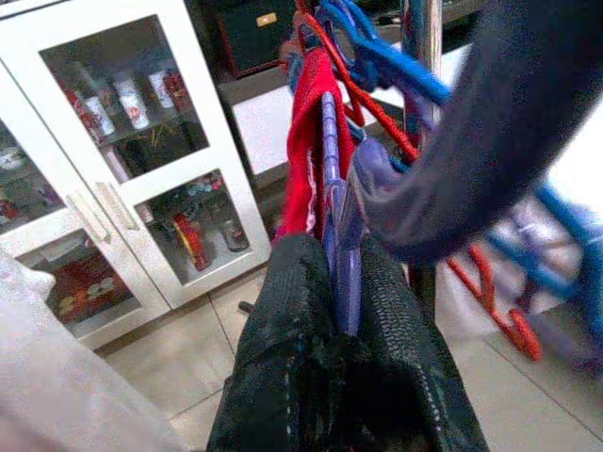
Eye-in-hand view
<question>How far back from the lens is the point at column 207, row 334?
A: 105.8 centimetres
B: 63.9 centimetres
C: 38.5 centimetres</question>
<answer>A</answer>
<question>Tell me how far into the scene the point at column 190, row 309 sits, measured from the camera.
A: 115.1 centimetres
B: 464.0 centimetres
C: 231.1 centimetres
D: 57.3 centimetres</question>
<answer>A</answer>
<question>Estimate the real-world distance between the point at column 157, row 300 and the point at column 374, row 333.
A: 208.0 centimetres
B: 109.9 centimetres
C: 393.7 centimetres
D: 745.1 centimetres</question>
<answer>B</answer>
<question>Report the depth value at the point at column 222, row 100.
A: 94.6 centimetres
B: 35.9 centimetres
C: 153.5 centimetres
D: 58.2 centimetres</question>
<answer>A</answer>
<question>Estimate the distance between the camera and the point at column 370, row 332.
A: 3.1 centimetres
B: 12.0 centimetres
C: 6.1 centimetres
D: 23.4 centimetres</question>
<answer>C</answer>
<question>The point at column 220, row 197 and the point at column 190, row 309: distance?
A: 71.9 centimetres
B: 36.5 centimetres
C: 18.5 centimetres</question>
<answer>B</answer>
